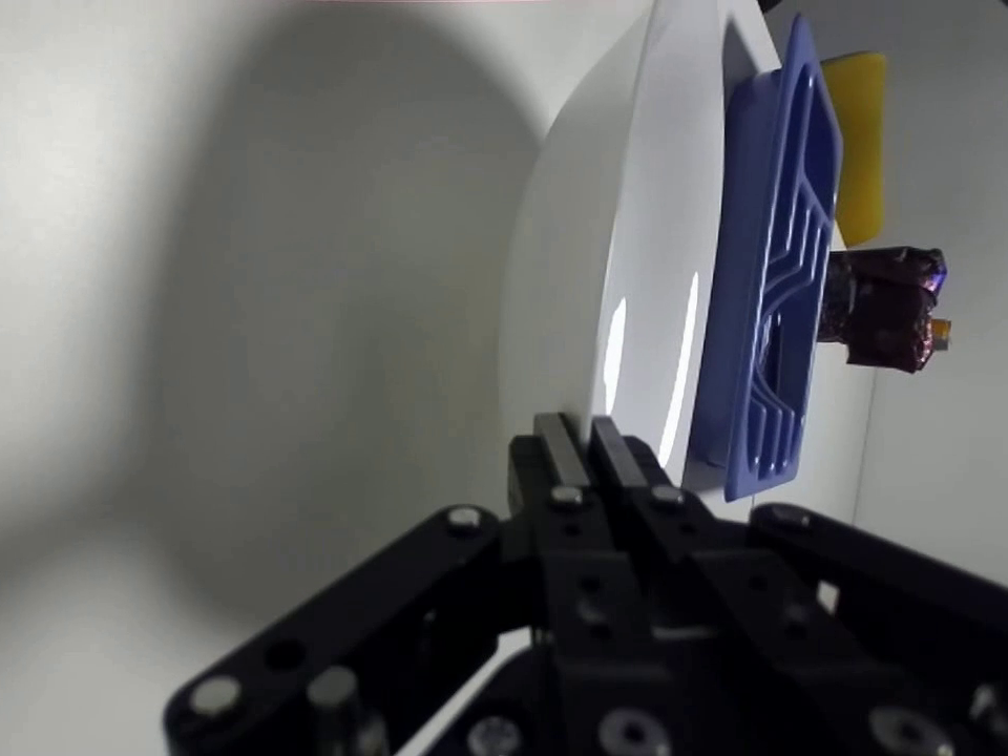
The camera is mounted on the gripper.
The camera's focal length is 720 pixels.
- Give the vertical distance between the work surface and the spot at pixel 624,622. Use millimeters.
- 122 mm
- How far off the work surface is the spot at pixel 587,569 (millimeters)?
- 114 mm
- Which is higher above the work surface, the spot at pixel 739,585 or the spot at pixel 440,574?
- the spot at pixel 739,585
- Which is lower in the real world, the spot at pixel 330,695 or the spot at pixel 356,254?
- the spot at pixel 356,254
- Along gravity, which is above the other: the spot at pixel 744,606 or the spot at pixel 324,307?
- the spot at pixel 744,606
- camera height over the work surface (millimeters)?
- 150 mm
